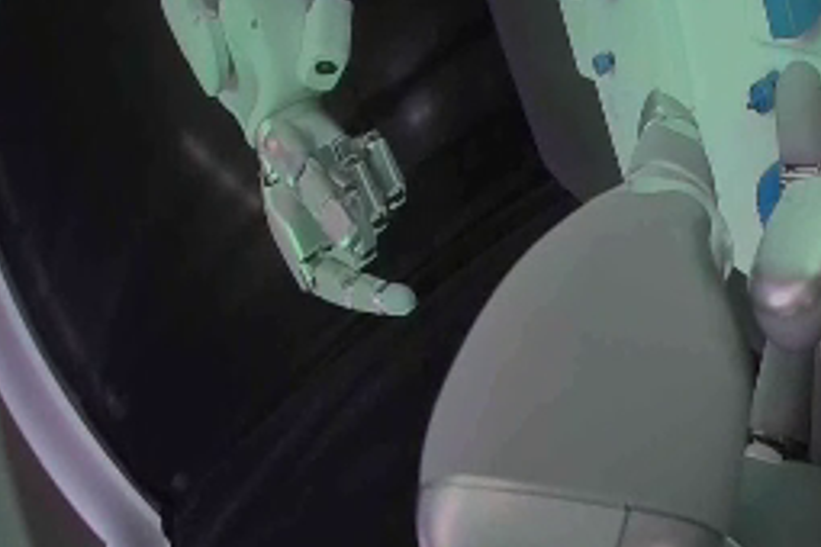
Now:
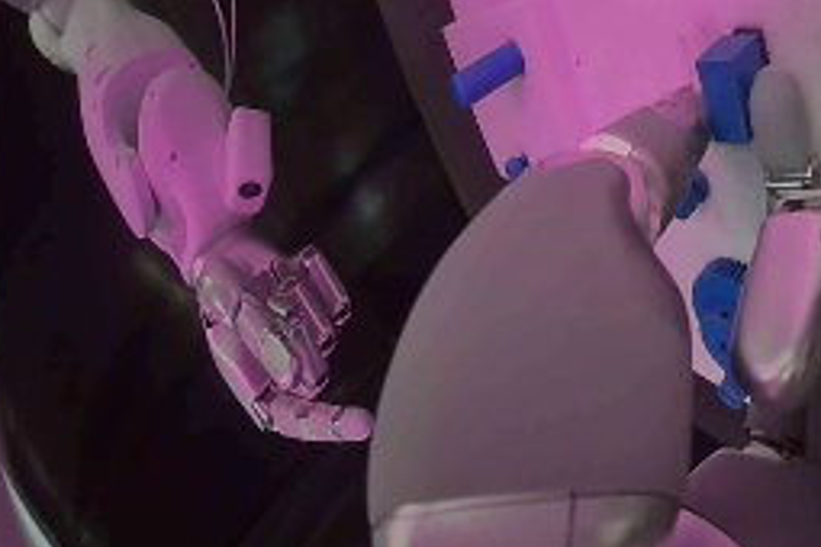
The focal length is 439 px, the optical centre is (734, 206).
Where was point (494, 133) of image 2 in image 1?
[580, 35]
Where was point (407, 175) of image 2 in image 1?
[464, 82]
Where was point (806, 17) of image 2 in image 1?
out of view
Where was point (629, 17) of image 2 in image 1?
out of view
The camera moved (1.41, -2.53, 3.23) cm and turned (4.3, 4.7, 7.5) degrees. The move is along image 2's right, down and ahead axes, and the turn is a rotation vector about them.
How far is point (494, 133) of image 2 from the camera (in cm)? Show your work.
Match in image 1: (580, 35)
Lens distortion: too large to triangulate
Depth by eye ≈ 28.5 cm
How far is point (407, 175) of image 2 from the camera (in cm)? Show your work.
Match in image 1: (464, 82)
Lens distortion: too large to triangulate
Depth by eye ≈ 93.0 cm
